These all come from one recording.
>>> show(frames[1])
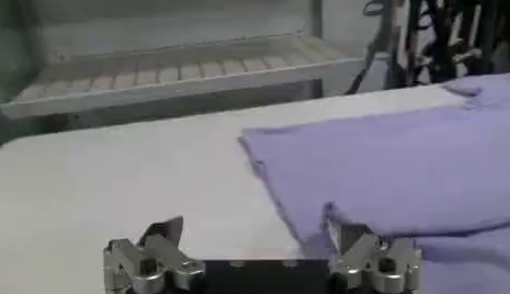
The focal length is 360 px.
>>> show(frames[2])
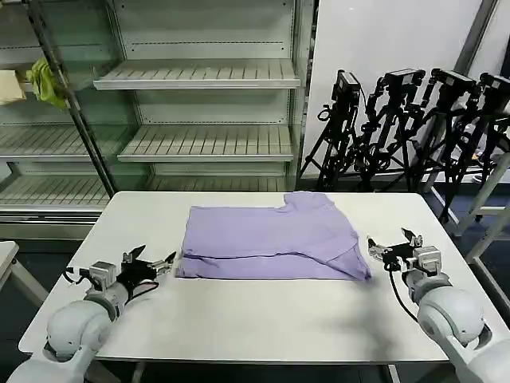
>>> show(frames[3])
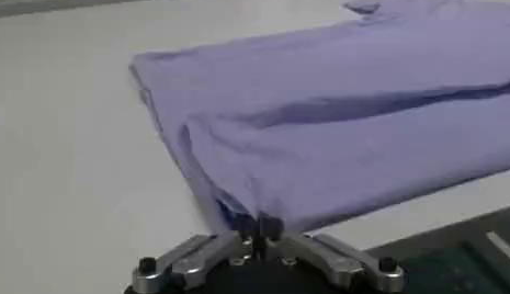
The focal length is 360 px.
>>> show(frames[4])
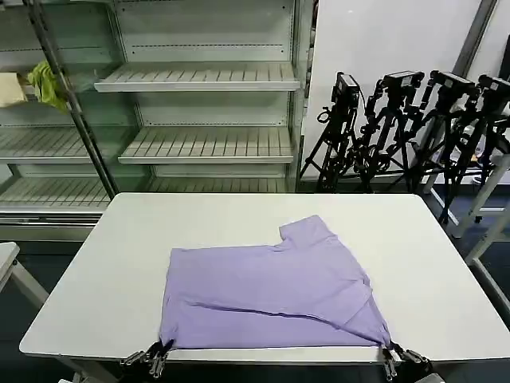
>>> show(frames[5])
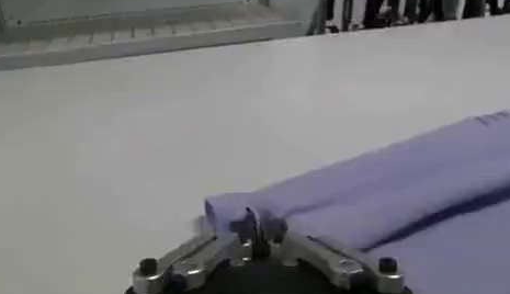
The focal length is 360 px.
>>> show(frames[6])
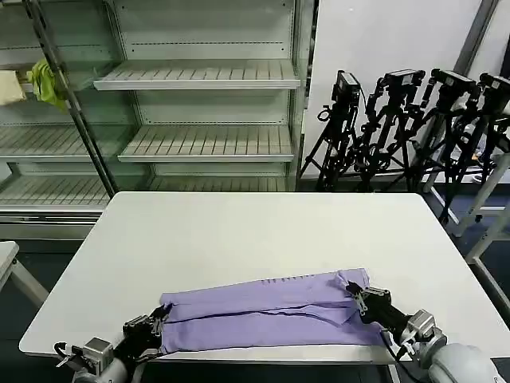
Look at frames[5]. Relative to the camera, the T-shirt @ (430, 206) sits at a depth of 24.1 cm.
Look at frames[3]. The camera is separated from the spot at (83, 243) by 26.2 cm.
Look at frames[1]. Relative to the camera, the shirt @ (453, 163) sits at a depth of 38.2 cm.
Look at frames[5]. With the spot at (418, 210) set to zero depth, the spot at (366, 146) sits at 9.5 cm.
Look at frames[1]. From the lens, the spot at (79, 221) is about 32.5 cm away.
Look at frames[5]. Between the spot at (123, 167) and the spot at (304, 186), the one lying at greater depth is the spot at (123, 167).
